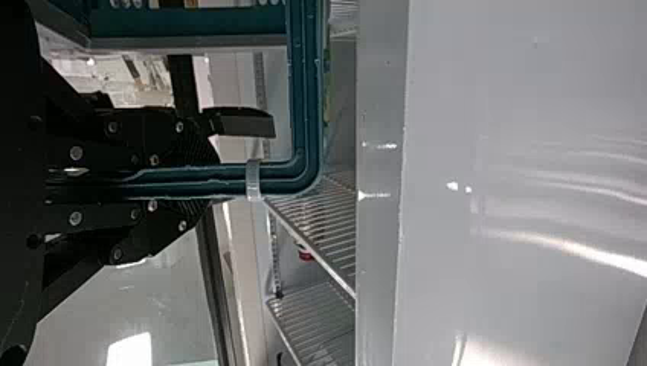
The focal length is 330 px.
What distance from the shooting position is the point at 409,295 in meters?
0.211

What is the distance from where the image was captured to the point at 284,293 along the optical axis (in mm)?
767

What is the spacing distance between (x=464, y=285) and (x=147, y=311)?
0.692 metres

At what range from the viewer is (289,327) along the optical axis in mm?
715

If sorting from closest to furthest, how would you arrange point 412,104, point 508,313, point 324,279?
point 412,104, point 508,313, point 324,279

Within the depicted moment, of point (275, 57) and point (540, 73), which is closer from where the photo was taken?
point (540, 73)

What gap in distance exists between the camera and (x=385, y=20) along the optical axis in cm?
16.8

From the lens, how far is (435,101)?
179 mm

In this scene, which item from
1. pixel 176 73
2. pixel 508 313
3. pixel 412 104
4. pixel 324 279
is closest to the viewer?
pixel 412 104

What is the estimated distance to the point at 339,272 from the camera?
0.363 meters

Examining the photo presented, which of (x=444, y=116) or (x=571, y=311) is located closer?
(x=444, y=116)

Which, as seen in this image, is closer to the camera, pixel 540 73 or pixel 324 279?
pixel 540 73

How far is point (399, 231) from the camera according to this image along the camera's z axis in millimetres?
193

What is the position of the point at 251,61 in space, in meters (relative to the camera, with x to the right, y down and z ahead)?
(-0.138, -0.228, 0.623)

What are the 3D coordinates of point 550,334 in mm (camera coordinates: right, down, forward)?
(237, 161, 342)

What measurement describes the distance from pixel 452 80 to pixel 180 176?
0.482 feet

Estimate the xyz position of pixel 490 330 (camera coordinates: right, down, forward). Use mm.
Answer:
(141, 126, 277)

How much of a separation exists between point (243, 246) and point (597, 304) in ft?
1.948

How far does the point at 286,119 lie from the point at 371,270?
1.652ft

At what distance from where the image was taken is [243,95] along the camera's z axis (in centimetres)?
64.6

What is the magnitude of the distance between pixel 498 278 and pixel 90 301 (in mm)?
738

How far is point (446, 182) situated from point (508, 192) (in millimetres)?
67

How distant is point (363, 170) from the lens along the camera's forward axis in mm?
202
